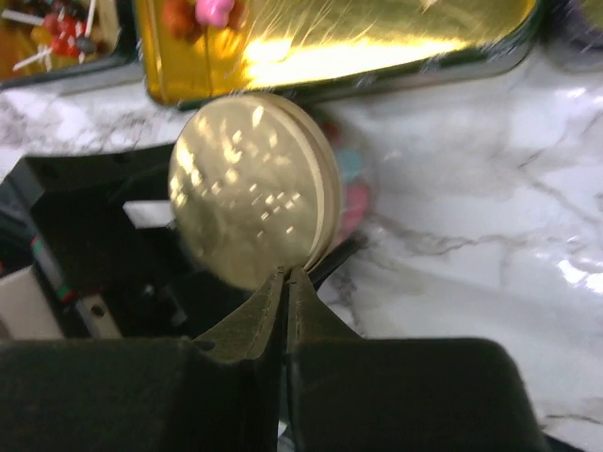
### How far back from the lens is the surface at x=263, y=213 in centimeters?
15.0

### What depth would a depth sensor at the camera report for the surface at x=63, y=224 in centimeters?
15.3

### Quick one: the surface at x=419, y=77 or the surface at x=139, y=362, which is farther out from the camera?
surface at x=419, y=77

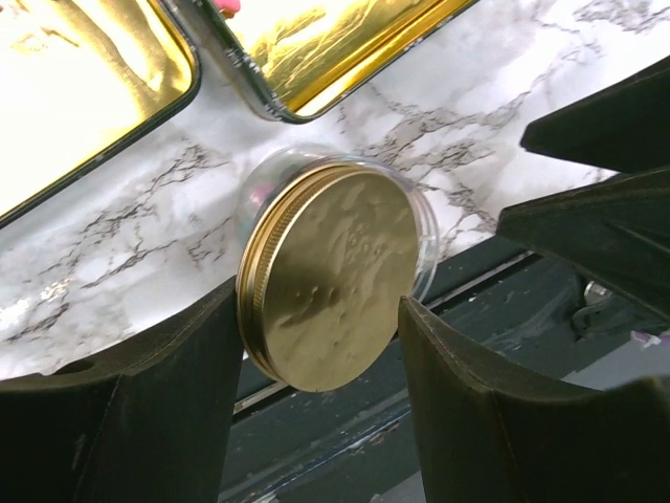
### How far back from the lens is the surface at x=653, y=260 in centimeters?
13.5

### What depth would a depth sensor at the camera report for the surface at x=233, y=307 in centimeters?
13.5

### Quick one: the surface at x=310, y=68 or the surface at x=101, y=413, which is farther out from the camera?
surface at x=310, y=68

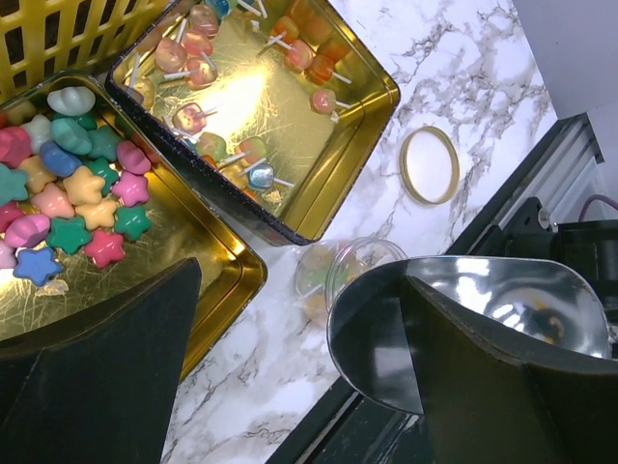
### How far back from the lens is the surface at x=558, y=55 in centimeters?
56.8

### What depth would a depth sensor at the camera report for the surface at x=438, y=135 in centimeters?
42.9

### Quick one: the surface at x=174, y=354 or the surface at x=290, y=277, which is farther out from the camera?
surface at x=290, y=277

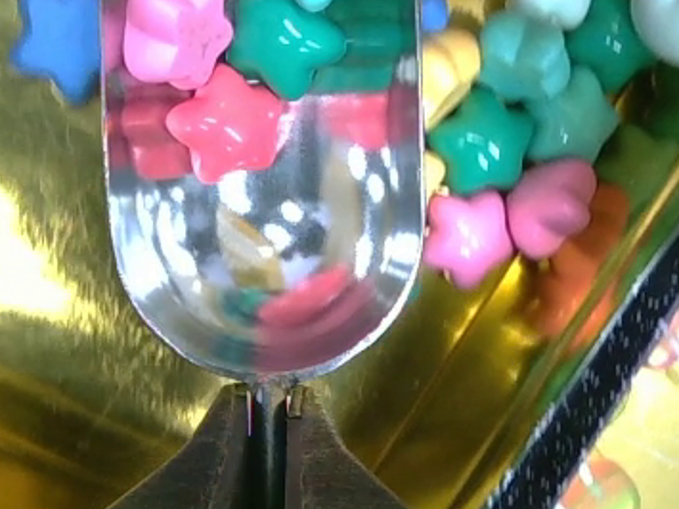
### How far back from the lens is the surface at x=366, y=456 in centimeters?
19.1

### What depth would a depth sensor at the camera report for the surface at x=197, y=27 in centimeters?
13.8

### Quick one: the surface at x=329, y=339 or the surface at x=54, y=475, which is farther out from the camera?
surface at x=54, y=475

